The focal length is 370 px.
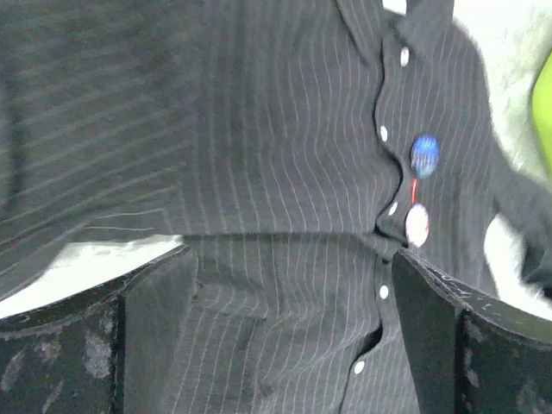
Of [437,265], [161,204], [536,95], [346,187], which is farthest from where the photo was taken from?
[536,95]

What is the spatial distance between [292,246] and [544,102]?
414mm

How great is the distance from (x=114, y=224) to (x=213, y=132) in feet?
0.296

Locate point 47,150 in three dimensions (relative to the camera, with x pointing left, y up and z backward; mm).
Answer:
(136, 34, -235)

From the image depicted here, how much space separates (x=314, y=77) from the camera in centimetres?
31.3

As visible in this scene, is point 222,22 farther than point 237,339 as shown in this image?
No

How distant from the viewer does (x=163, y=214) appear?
26.4cm

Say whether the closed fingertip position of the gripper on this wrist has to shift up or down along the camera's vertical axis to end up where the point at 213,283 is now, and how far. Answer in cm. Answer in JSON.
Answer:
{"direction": "down", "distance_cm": 4.0}

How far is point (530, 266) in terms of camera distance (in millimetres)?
532

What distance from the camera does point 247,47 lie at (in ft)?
0.934

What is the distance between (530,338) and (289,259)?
0.266 meters

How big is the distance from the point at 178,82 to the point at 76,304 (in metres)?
0.202

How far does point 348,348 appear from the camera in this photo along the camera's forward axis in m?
0.368

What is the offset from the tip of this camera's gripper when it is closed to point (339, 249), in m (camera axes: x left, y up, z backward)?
(-0.054, -0.022, -0.199)

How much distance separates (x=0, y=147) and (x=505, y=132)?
0.529m

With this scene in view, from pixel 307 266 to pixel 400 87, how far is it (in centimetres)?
20.0

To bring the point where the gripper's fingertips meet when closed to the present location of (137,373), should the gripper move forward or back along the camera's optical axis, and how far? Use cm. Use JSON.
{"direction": "back", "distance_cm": 4.7}

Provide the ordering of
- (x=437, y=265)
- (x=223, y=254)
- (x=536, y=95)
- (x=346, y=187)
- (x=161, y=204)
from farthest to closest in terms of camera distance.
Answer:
(x=536, y=95), (x=437, y=265), (x=346, y=187), (x=223, y=254), (x=161, y=204)

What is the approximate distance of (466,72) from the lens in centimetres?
41.4

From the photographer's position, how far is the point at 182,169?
267 mm

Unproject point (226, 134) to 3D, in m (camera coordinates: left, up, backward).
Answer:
(0.035, 0.052, -0.273)

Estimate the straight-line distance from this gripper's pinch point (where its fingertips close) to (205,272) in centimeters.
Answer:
15.2

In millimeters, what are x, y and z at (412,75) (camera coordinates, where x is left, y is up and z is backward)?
(-140, 135, -371)

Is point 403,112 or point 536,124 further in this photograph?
point 536,124

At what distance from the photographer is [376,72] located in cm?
34.7

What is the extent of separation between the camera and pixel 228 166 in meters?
0.280
